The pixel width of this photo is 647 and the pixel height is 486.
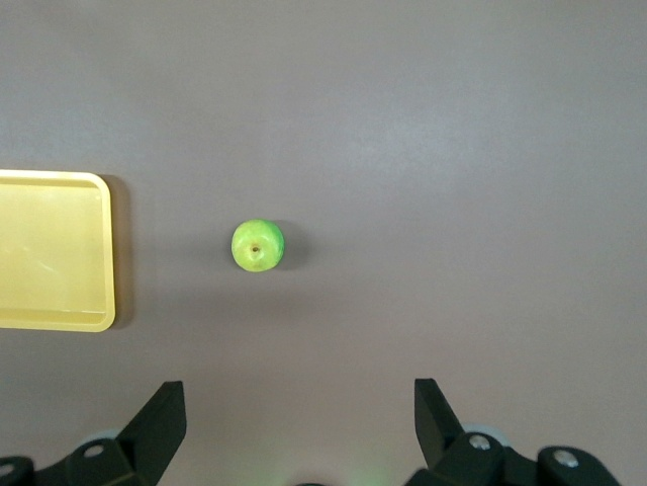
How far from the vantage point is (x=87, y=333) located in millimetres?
687

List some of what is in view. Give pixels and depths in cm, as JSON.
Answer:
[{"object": "apple", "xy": [258, 245], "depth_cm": 58.1}, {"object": "tray", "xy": [51, 248], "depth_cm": 66.2}]

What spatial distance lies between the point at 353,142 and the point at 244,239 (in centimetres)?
22.8

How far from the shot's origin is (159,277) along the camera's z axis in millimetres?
666

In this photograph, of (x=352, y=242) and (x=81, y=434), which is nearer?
(x=352, y=242)

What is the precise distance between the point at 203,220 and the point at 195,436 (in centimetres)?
39.7

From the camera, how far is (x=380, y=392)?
2.228ft

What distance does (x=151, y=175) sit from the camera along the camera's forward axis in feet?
2.099

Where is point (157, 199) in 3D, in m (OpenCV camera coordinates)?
(-0.279, -0.074, 0.645)

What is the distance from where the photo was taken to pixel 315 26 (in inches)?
23.38

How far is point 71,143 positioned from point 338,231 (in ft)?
1.515

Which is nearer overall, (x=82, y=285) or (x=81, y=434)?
(x=82, y=285)

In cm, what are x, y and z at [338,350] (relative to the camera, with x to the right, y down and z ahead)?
(2.1, 18.2, 67.1)

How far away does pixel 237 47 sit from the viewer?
1.979 feet

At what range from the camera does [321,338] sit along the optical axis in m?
0.669

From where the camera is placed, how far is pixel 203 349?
2.236ft

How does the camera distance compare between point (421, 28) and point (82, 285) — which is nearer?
point (421, 28)

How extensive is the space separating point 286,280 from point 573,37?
57.7cm
